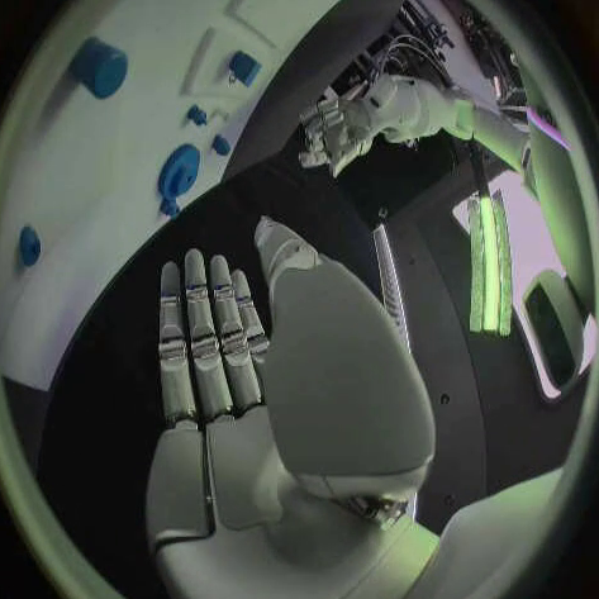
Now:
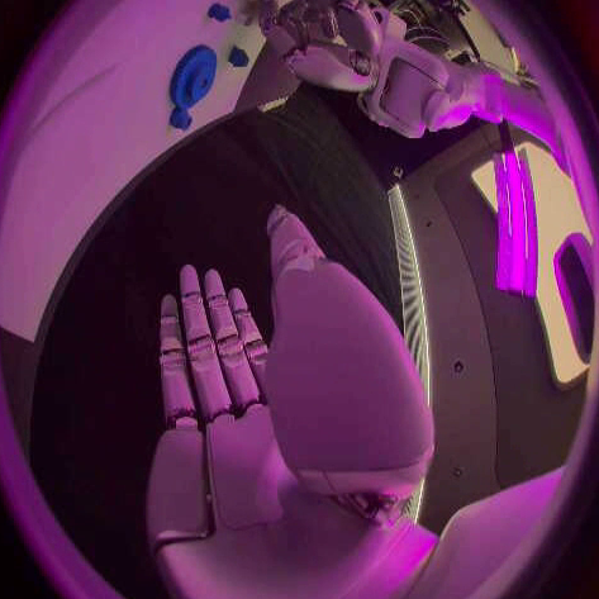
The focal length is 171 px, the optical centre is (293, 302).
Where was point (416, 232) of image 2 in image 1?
[399, 270]
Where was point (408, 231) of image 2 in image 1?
[392, 270]
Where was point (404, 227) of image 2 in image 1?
[389, 266]
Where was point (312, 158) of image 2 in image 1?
[298, 206]
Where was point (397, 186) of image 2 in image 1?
[381, 226]
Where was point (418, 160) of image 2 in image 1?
[402, 199]
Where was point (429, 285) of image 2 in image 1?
[413, 322]
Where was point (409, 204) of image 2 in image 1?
[394, 243]
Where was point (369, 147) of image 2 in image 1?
[355, 189]
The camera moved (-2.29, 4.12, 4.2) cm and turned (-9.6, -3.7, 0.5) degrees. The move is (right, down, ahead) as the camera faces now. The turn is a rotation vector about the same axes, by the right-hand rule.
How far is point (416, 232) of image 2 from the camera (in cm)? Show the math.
In image 1: (399, 270)
Lens distortion: too large to triangulate
Depth ≈ 171.4 cm
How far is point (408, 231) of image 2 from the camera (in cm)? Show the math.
In image 1: (392, 270)
Lens distortion: too large to triangulate
Depth ≈ 179.6 cm
